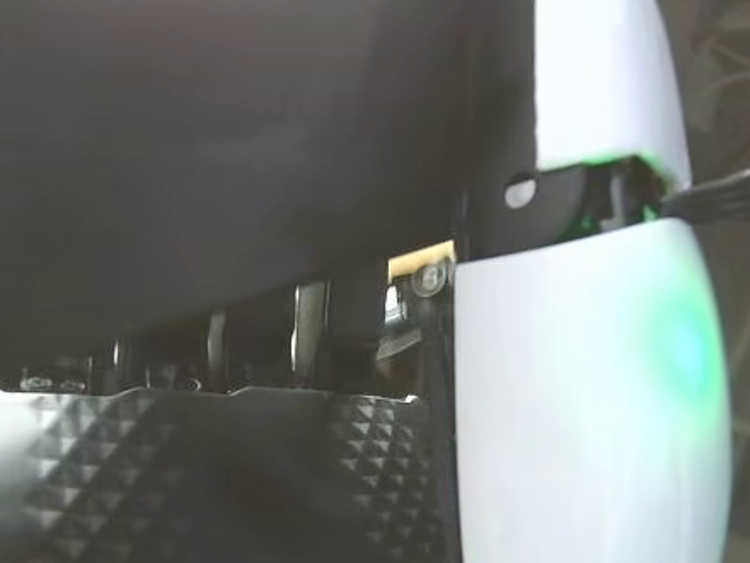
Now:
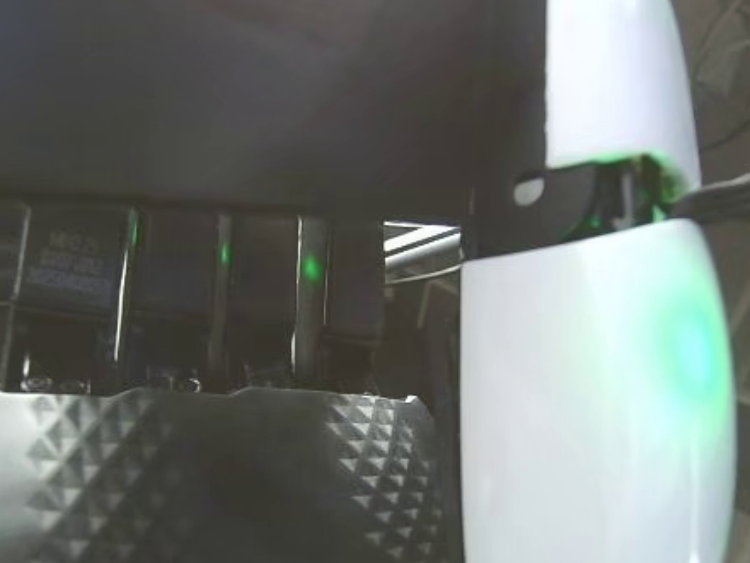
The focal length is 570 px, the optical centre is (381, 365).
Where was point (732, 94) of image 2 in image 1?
[714, 130]
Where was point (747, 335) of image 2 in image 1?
out of view
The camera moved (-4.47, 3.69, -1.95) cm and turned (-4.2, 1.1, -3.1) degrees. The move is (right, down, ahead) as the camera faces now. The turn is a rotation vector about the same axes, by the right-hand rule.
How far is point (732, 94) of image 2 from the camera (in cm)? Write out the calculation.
Same point in image 1: (714, 130)
Lens distortion: too large to triangulate
Depth ≈ 184.8 cm
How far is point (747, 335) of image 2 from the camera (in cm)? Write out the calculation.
Same point in image 1: out of view, so can't triangulate
Depth ≈ 207.3 cm
